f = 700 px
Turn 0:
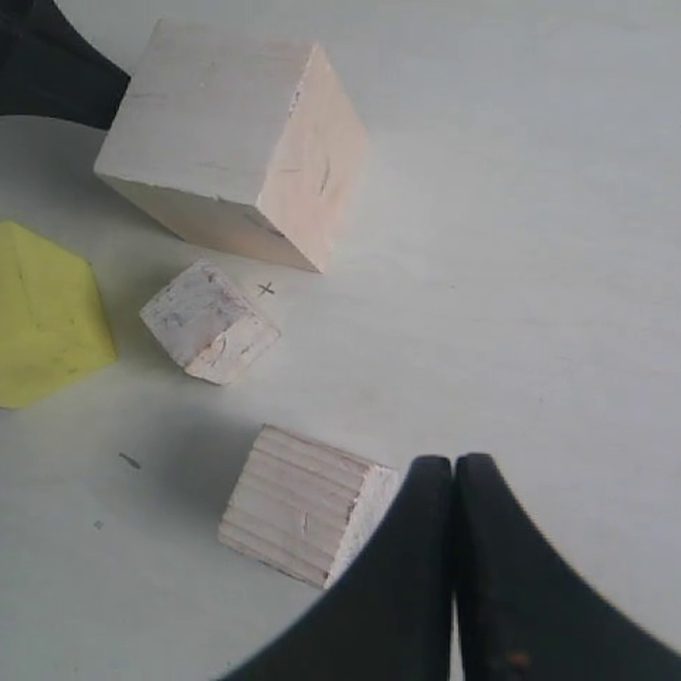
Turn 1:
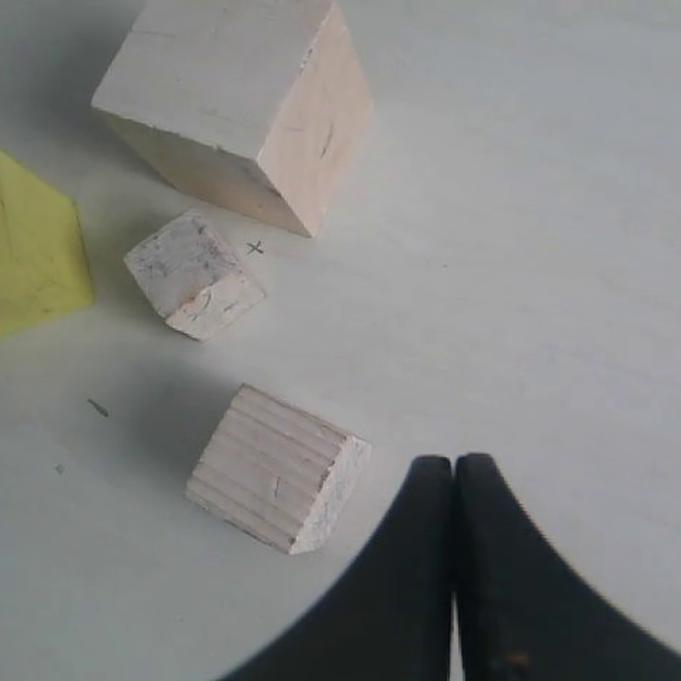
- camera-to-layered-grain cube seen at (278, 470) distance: 0.272m
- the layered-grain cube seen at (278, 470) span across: 0.064m
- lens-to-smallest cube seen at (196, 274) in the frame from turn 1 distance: 0.307m
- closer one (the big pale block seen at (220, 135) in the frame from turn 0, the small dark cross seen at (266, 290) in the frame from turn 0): the big pale block
